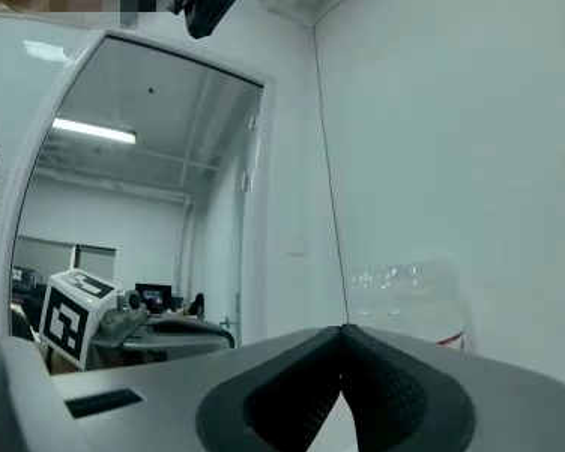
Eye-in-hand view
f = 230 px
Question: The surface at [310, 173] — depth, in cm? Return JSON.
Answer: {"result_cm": 113.0}

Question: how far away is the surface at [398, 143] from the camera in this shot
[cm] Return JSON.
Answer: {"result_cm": 65.5}

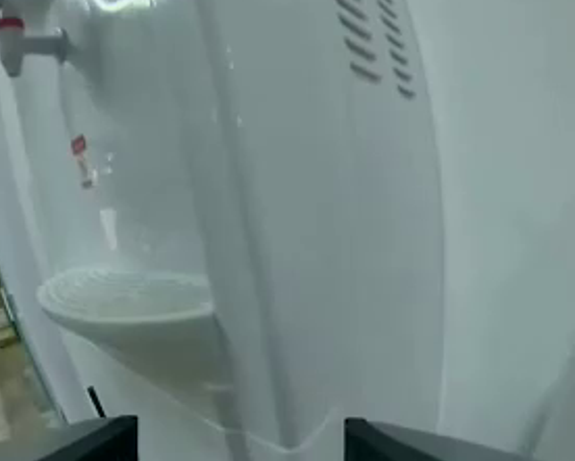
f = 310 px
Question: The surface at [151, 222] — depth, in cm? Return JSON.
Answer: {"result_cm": 17.1}

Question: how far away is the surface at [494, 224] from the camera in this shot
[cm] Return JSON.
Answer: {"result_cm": 29.9}

